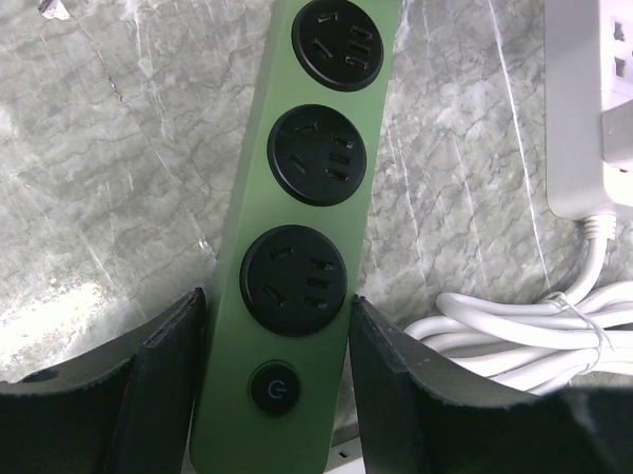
1. Toward the round switch button: does the white power strip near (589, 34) go closer to the camera or farther from the camera?
Closer.
2. Quick one: in the image, is the white power strip right of the round switch button or left of it?
Right.
3. If the white power strip were slid to the round switch button, which way would it move in the image, down or up?
Down.
